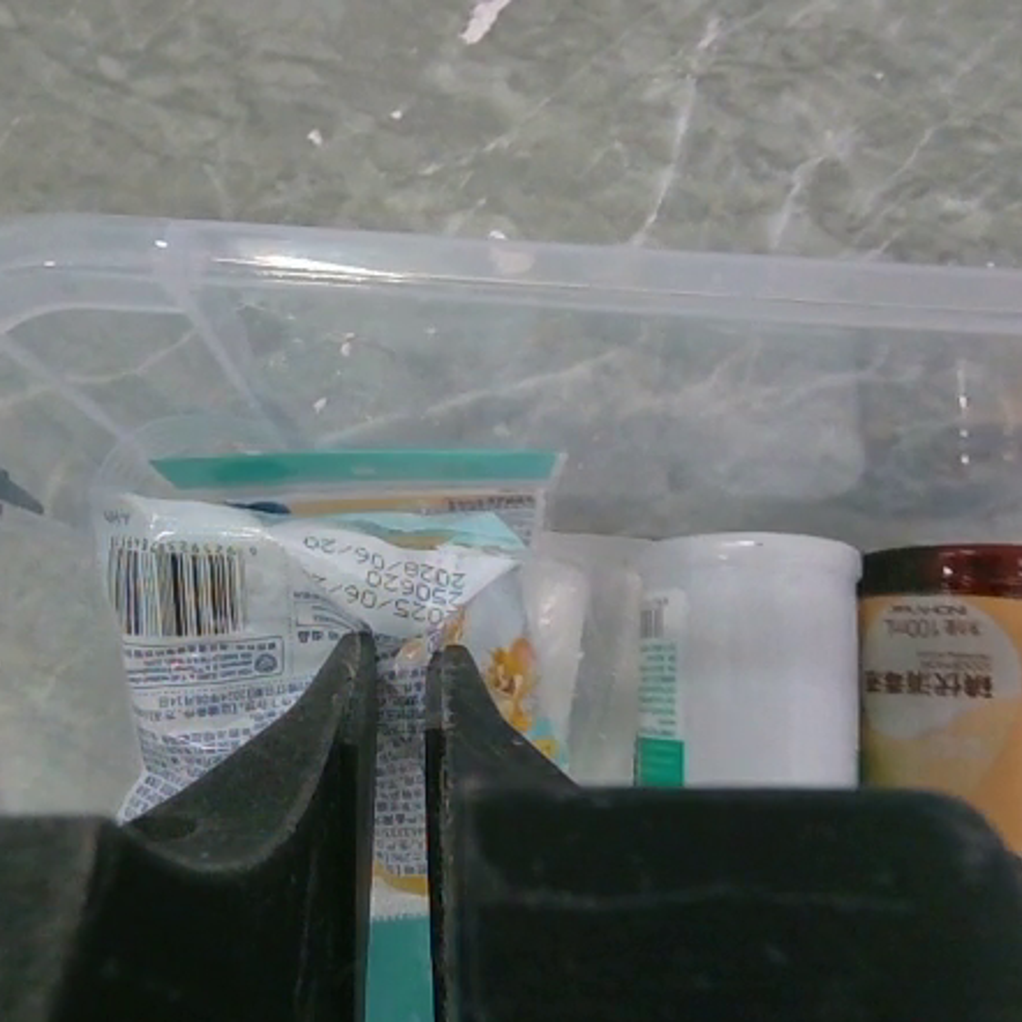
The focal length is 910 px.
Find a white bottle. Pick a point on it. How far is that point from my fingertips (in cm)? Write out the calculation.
Where the fingertips would meet: at (428, 651), depth ≈ 14.9 cm
White bottle: at (745, 611), depth ≈ 17.8 cm
Forward = object depth - fingertip depth = 17.8 - 14.9 = 2.9 cm
Right of the fingertips ≈ 6.1 cm
Down from the fingertips ≈ -0.4 cm
Straight-line distance = sqrt(forward^2 + right^2 + down^2) = sqrt(2.9^2 + 6.1^2 + (-0.4)^2) = 6.8 cm
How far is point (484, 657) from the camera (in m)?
0.173
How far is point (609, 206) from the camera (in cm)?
23.9
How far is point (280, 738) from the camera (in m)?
0.099
